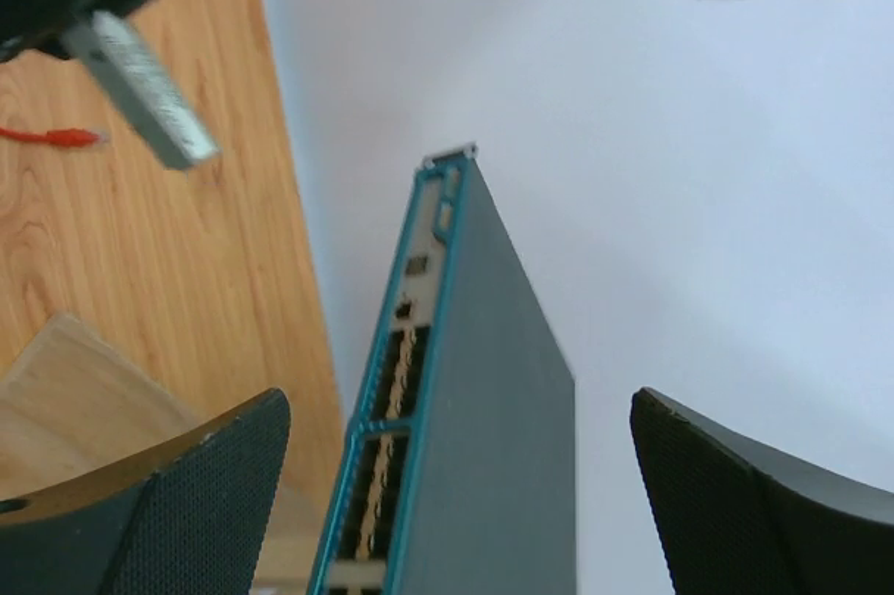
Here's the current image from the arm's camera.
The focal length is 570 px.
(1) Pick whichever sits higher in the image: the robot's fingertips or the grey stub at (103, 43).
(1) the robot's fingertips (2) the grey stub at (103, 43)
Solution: 2
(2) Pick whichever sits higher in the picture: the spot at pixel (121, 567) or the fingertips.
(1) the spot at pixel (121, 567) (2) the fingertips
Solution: 2
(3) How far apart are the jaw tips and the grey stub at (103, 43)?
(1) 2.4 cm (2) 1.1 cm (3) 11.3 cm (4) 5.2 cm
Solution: 3
